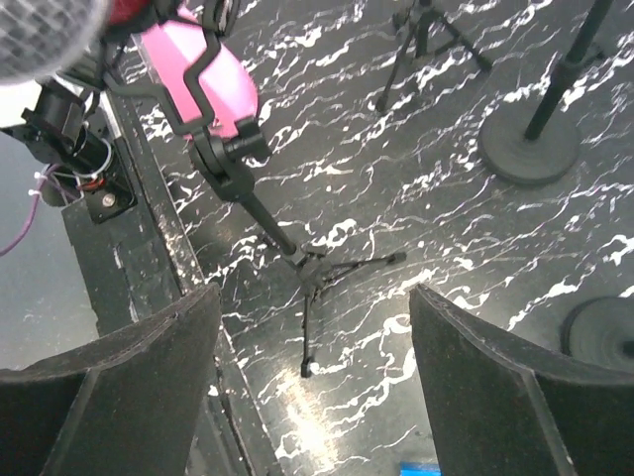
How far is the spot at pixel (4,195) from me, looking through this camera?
~60.2 cm

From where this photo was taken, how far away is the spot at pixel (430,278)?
~44.8 cm

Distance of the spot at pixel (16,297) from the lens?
~54.1 cm

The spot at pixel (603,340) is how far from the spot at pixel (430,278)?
~17.8 cm

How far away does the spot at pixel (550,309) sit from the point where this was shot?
~41.5 cm

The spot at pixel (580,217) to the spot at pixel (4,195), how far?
~80.9 cm

